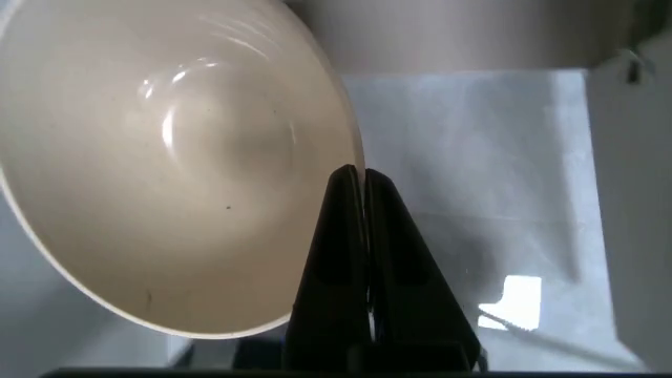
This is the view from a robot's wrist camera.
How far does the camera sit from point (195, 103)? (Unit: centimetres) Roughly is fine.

Around 18 centimetres.

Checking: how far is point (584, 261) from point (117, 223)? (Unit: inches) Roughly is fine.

~29 inches

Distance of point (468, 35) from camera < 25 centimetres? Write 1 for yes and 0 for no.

0

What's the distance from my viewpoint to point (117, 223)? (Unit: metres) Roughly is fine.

Maybe 0.18 metres.

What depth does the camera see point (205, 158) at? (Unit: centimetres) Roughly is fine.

Close to 19 centimetres.

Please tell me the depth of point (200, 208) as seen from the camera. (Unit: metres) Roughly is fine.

It's 0.19 metres away.

